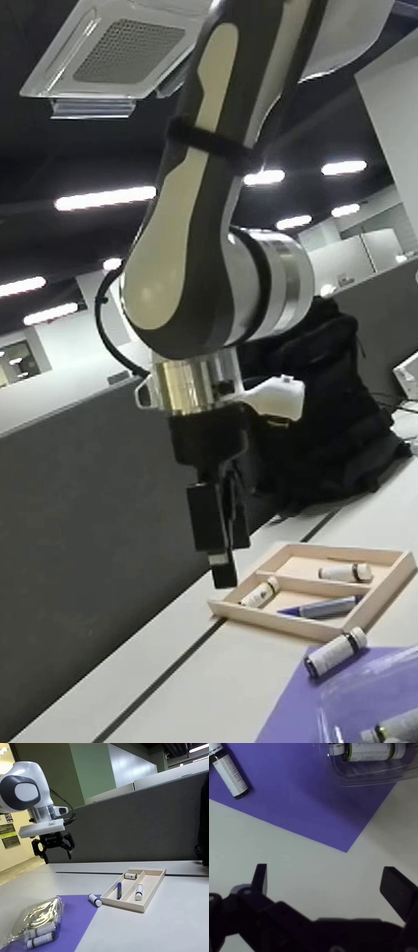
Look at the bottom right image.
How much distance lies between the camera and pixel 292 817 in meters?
0.343

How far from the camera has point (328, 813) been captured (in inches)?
13.75

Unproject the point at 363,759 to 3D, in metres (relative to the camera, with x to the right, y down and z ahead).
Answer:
(0.065, -0.117, 0.294)

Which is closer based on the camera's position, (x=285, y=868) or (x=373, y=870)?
(x=285, y=868)

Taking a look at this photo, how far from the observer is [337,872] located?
417 millimetres

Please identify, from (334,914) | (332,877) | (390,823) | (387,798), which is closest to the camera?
(387,798)

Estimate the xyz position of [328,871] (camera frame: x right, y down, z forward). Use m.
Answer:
(0.028, 0.046, 0.413)

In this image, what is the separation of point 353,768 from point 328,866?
17.8 centimetres

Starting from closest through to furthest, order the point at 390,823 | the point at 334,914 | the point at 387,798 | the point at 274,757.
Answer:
1. the point at 274,757
2. the point at 387,798
3. the point at 390,823
4. the point at 334,914

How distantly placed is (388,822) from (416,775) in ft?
0.260

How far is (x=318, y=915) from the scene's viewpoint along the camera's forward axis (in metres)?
0.472

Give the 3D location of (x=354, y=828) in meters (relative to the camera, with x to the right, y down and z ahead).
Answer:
(0.068, -0.032, 0.371)

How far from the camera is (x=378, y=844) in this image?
397 millimetres

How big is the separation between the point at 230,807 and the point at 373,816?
23.2 cm

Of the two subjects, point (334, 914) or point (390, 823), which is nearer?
point (390, 823)

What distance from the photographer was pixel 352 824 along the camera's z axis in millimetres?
367

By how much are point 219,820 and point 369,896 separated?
1.089 ft

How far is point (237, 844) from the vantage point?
1.158 ft

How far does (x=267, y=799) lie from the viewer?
32.1 cm

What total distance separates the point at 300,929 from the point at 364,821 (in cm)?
30.8

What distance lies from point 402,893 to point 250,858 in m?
0.285

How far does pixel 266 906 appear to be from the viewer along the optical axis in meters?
0.098
